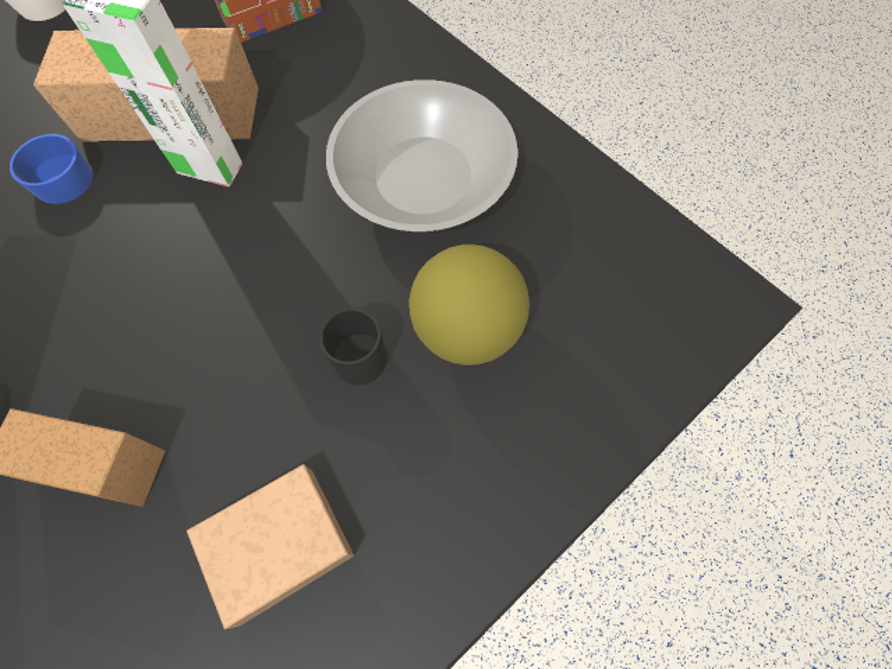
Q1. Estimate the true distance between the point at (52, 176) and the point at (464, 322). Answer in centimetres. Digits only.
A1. 31.9

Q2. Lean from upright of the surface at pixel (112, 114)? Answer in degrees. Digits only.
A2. 0

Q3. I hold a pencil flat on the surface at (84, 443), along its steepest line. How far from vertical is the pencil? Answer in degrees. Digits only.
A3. 90

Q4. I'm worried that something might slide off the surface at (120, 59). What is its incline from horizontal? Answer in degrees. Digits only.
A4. 90

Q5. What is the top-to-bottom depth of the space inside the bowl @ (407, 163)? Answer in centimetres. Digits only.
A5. 2.3

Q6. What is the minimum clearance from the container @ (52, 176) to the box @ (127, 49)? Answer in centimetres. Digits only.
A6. 5.8

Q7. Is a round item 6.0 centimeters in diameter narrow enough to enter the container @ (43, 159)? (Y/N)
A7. N

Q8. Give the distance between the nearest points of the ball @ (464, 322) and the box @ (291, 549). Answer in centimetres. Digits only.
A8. 8.9

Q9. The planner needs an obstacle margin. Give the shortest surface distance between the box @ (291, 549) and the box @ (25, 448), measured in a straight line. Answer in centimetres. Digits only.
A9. 3.8

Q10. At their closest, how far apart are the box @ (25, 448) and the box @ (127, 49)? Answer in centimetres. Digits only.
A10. 18.0

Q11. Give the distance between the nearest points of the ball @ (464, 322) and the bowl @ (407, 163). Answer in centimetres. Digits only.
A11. 2.1

